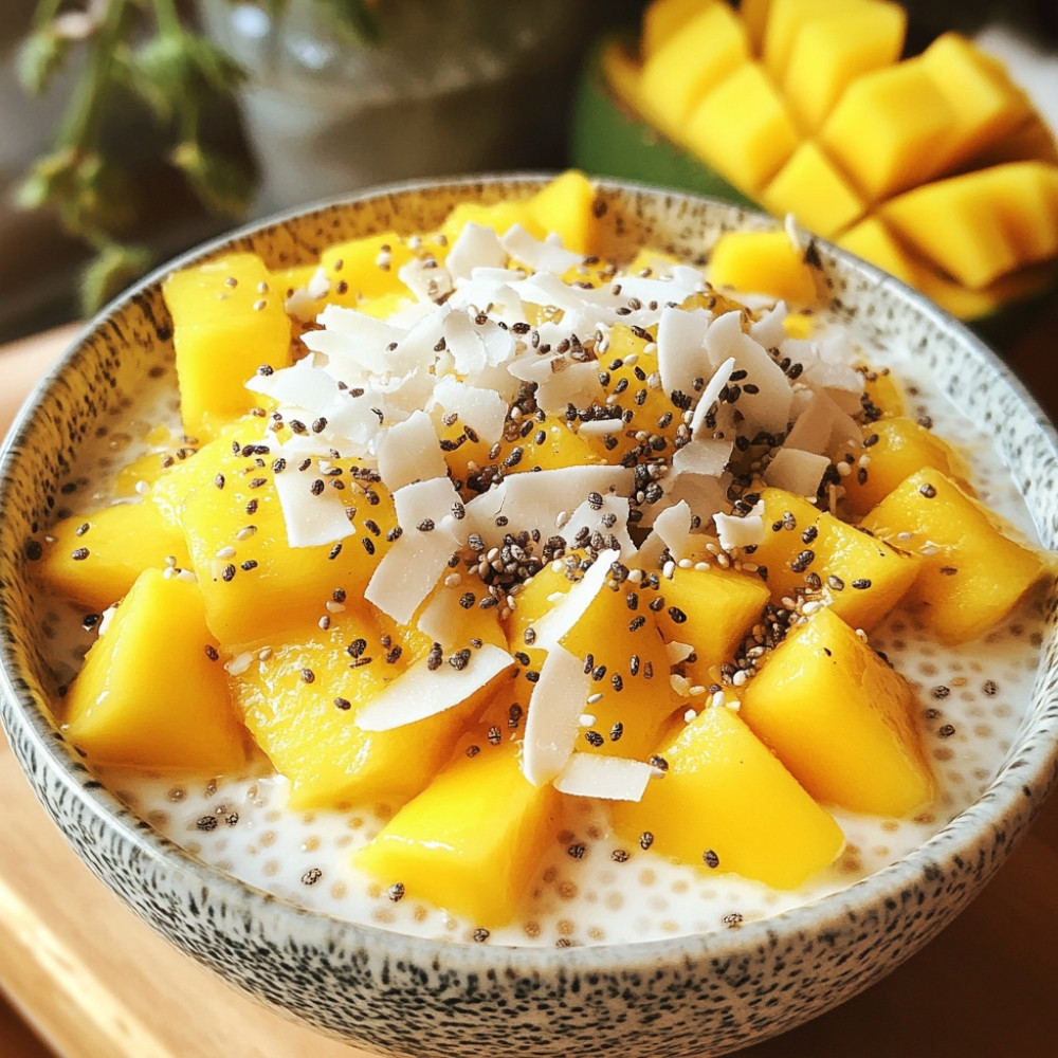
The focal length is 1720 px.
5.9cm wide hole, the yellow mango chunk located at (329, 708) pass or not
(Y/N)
Y.
